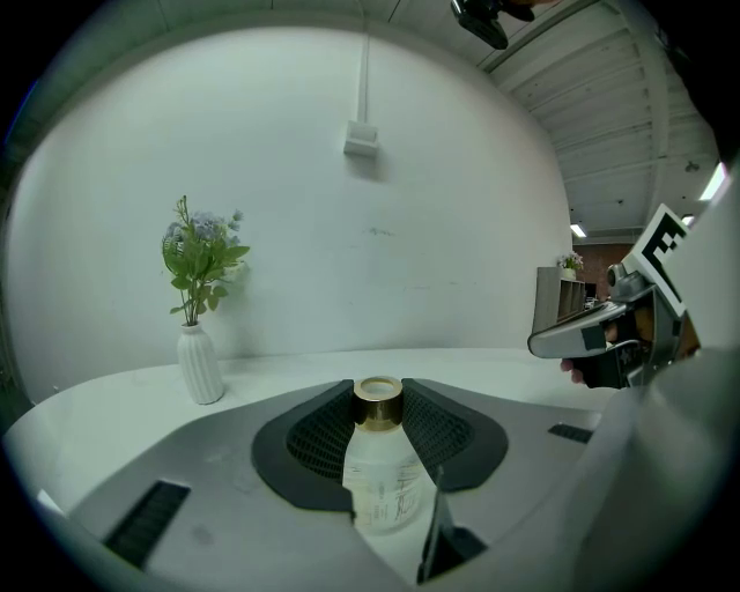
how about pixel 294,333, is it farther than 23 cm from the camera

yes

How far is pixel 302,409 to pixel 294,333?

36.1 cm

So how far away from us is pixel 375,309 in this picture?

45.2 cm

Which lies at a shorter distance from the camera: pixel 480,171 or pixel 371,369?

pixel 371,369

For this image, determine the depth of pixel 367,458.

14.2 cm

Estimate the camera's range to pixel 302,409.

6.7 cm

